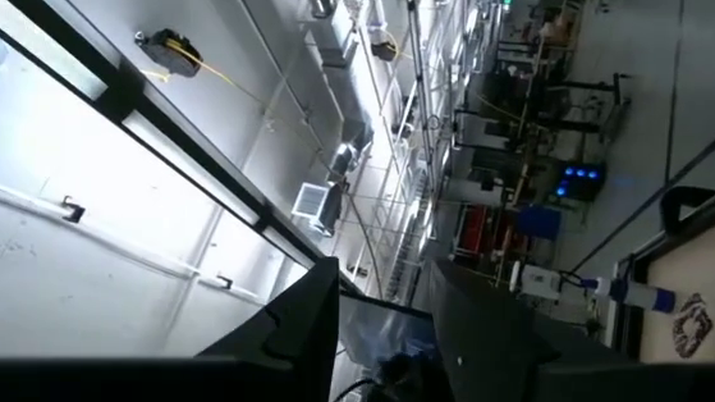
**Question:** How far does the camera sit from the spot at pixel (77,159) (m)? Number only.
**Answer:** 2.3

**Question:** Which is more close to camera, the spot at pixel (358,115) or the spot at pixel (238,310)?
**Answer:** spot at pixel (238,310)

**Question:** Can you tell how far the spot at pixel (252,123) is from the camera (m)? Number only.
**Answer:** 3.6

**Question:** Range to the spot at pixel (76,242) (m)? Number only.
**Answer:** 2.4

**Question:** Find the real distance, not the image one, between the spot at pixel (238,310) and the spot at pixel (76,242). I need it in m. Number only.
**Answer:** 1.9

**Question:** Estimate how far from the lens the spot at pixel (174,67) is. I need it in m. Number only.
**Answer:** 2.5

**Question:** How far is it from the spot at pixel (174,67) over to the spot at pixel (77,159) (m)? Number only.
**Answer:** 0.8

